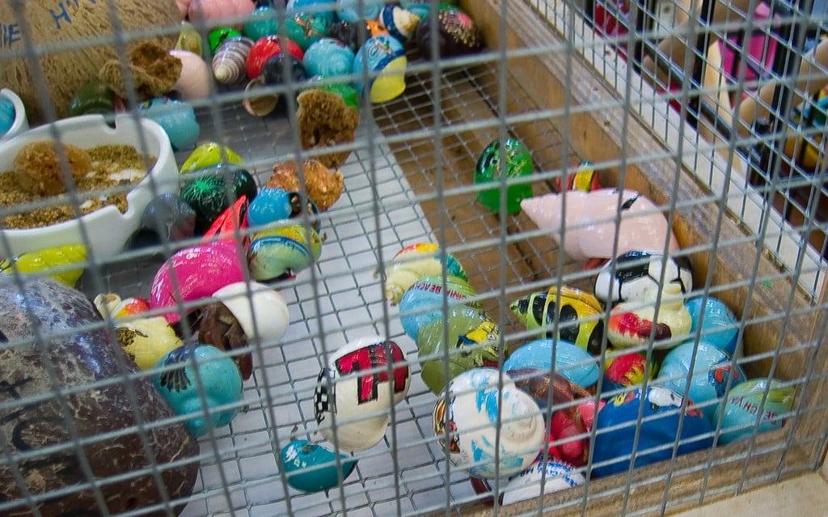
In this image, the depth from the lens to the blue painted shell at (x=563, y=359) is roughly 48.0 cm.
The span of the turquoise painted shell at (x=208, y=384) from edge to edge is 3.4 cm.
